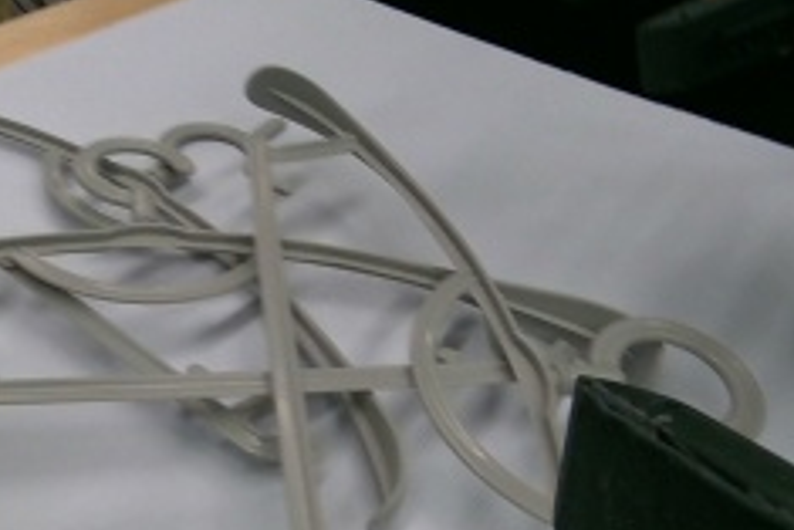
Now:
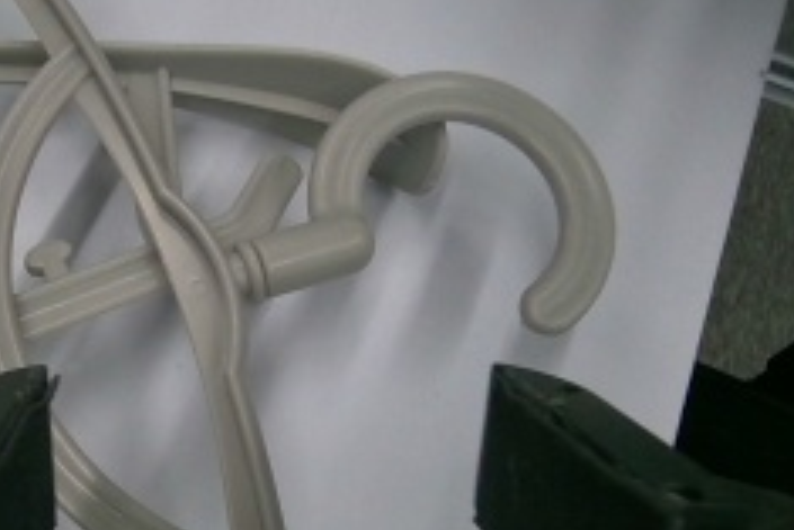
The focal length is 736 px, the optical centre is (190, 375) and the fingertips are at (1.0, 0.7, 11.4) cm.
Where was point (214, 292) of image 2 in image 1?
[540, 385]
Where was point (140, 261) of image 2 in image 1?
[495, 368]
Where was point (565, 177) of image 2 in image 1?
[736, 382]
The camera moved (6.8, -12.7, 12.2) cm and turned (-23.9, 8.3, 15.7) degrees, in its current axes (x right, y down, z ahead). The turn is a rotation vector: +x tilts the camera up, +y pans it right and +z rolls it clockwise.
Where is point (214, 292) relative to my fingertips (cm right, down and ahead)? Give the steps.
In image 1: (540, 385)
Lens distortion: small
Corrected for the turn = (540, 385) rotated by (23.9, -8.3, -15.7) degrees = (393, -17)
Shift in y = -17 - 292 = -309 px
Pixels from centre = -17 - 375 = -392 px
Depth = (focal length * move down - pixels from centre * move ahead) / shift = (736 * (-12.7) - (-392) * 12.2) / (-309) = (-9347.2 - (-4782.4)) / (-309) = -4564.8 / (-309) = 14.8 cm
Right of the camera = (x - centre x) * depth / focal length = (214 - 190) * 14.8 / 736 = 0.5 cm
Down from the camera = (y - centre y) * depth / focal length = (292 - 375) * 14.8 / 736 = -1.7 cm
Offset = (right, down, depth) - fingertips = (0.5, -1.7, 14.8) - (1.0, 0.7, 11.4) = (-0.5, -2.4, 3.4) cm
If I closed now, would that point be between the fingertips? no
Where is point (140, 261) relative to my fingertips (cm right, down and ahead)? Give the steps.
In image 1: (495, 368)
Lens distortion: small
Corrected for the turn = (495, 368) rotated by (23.9, -8.3, -15.7) degrees = (346, -25)
Shift in y = -25 - 261 = -286 px
Pixels from centre = -25 - 375 = -400 px
Depth = (focal length * move down - pixels from centre * move ahead) / shift = (736 * (-12.7) - (-400) * 12.2) / (-286) = (-9347.2 - (-4880)) / (-286) = -4467.2 / (-286) = 15.6 cm
Right of the camera = (x - centre x) * depth / focal length = (140 - 190) * 15.6 / 736 = -1.1 cm
Down from the camera = (y - centre y) * depth / focal length = (261 - 375) * 15.6 / 736 = -2.4 cm
Offset = (right, down, depth) - fingertips = (-1.1, -2.4, 15.6) - (1.0, 0.7, 11.4) = (-2.1, -3.1, 4.2) cm
If I closed now, would that point be between the fingertips? no
